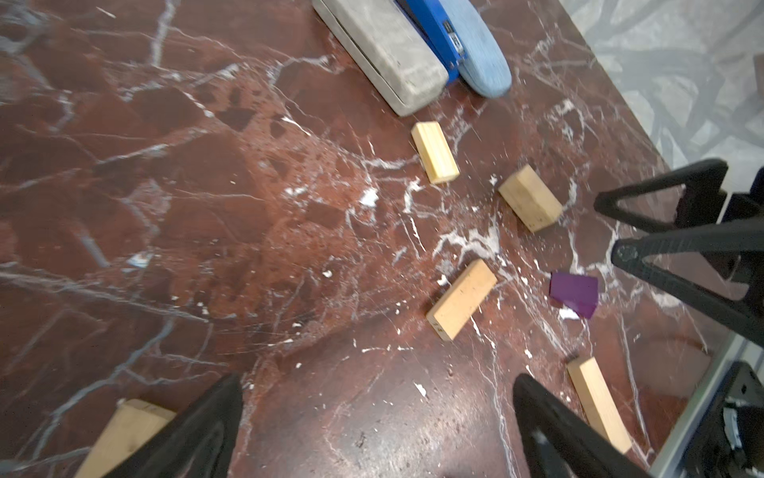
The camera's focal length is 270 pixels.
<question>Find the pale wood block @ (441, 168) in the image. Is the purple block @ (571, 289) to the right or left of it? Format: JSON</question>
<answer>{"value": "right"}</answer>
<question>Starting from the purple block @ (571, 289), which way in the image do you go to reach the pale wood block @ (441, 168): up or down? Format: JSON</question>
<answer>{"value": "up"}</answer>
<question>Is the width of the pale wood block @ (441, 168) smaller than 6 cm? Format: JSON</question>
<answer>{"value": true}</answer>
